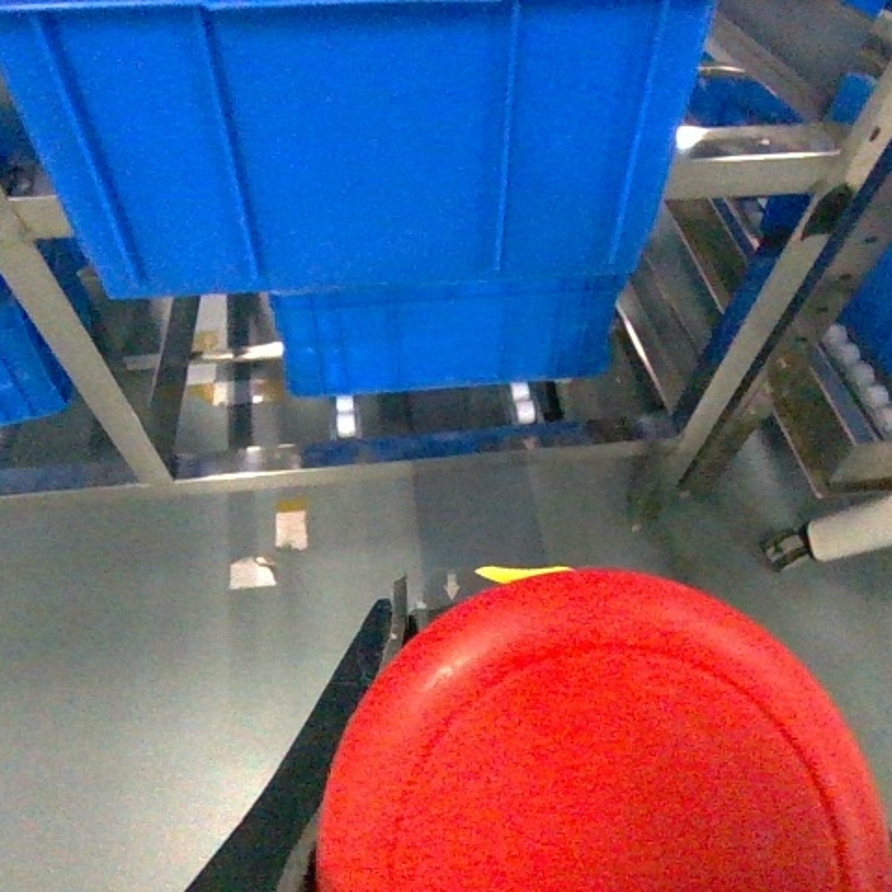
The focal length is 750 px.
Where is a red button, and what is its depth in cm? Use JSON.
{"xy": [606, 746], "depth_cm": 6.1}
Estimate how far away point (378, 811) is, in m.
0.060
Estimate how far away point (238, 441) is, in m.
1.193
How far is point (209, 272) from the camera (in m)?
0.414
